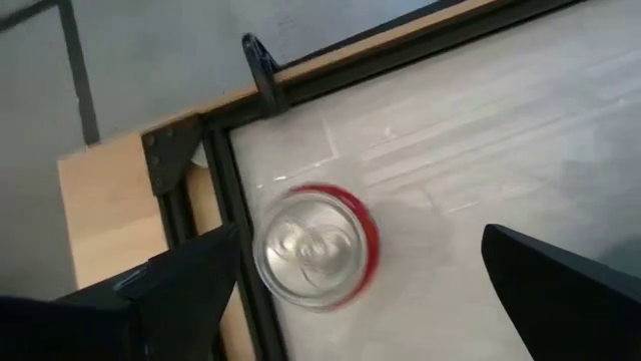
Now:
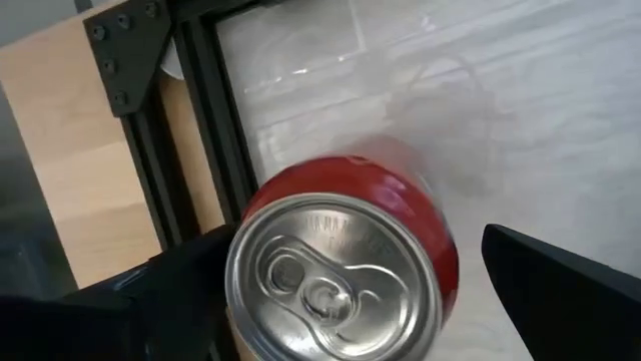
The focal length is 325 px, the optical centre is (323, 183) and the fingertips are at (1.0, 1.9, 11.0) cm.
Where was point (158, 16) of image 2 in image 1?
[194, 128]
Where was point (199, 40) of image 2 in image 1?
[220, 141]
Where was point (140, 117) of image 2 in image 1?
[172, 196]
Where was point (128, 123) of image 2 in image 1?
[162, 201]
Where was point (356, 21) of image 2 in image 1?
[328, 135]
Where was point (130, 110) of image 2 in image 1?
[167, 190]
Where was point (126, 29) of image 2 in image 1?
[171, 137]
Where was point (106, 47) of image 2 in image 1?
[155, 149]
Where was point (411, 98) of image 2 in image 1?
[371, 199]
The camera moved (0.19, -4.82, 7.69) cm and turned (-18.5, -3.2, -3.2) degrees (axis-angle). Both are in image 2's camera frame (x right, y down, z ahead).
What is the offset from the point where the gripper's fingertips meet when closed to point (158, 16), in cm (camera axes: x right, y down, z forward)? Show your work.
Same point in image 1: (194, 128)
Lens distortion: small
With the camera's turn undone = (194, 128) rotated by (18.5, 3.2, 3.2) degrees = (207, 4)
Parallax in x = 207 - 158 = 49 px
Pixels from centre = 207 - 323 = -116 px
Depth = (focal length × move right - pixels from centre × move ahead) / parallax = (325 × 0.19 - (-116) × 7.69) / 49 = (61.75 - (-892.04)) / 49 = 953.79 / 49 = 19.5 cm
Right of the camera = (x - centre x) × depth / focal length = (158 - 323) × 19.5 / 325 = -9.9 cm
Down from the camera = (y - centre y) × depth / focal length = (16 - 183) × 19.5 / 325 = -10.0 cm
Offset = (right, down, depth) - fingertips = (-9.9, -10.0, 19.5) - (1.0, 1.9, 11.0) = (-10.9, -11.9, 8.5) cm
Between the fingers? no
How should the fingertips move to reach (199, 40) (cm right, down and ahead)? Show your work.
Same point in image 1: (220, 141)
Lens distortion: small
With the camera's turn undone = (220, 141) rotated by (18.5, 3.2, 3.2) degrees = (236, 21)
Parallax in x = 236 - 199 = 37 px
Pixels from centre = 236 - 323 = -87 px
Depth = (focal length × move right - pixels from centre × move ahead) / parallax = (325 × 0.19 - (-87) × 7.69) / 37 = (61.75 - (-669.03)) / 37 = 730.78 / 37 = 19.8 cm
Right of the camera = (x - centre x) × depth / focal length = (199 - 323) × 19.8 / 325 = -7.6 cm
Down from the camera = (y - centre y) × depth / focal length = (40 - 183) × 19.8 / 325 = -8.7 cm
Offset = (right, down, depth) - fingertips = (-7.6, -8.7, 19.8) - (1.0, 1.9, 11.0) = (-8.6, -10.6, 8.8) cm
Between the fingers? no
